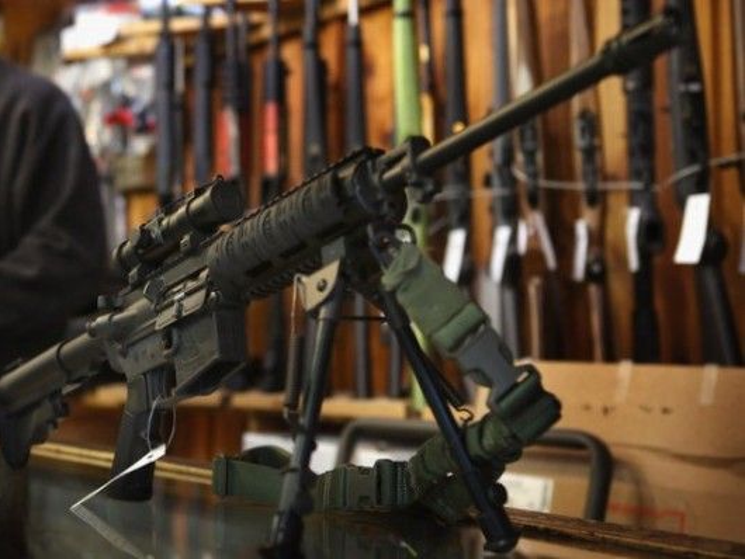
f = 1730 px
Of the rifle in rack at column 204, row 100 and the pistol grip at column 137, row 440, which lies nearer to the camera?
the pistol grip
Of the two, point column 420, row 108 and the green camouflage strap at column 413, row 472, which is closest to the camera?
the green camouflage strap at column 413, row 472
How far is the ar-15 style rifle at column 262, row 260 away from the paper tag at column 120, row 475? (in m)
0.33 meters
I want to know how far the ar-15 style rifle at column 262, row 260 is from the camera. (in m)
1.54 meters
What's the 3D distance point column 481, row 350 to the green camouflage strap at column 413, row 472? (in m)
0.20 meters
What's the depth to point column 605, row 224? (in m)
2.80 meters
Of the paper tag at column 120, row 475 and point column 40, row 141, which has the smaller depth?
the paper tag at column 120, row 475
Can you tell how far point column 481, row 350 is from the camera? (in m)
1.42 meters
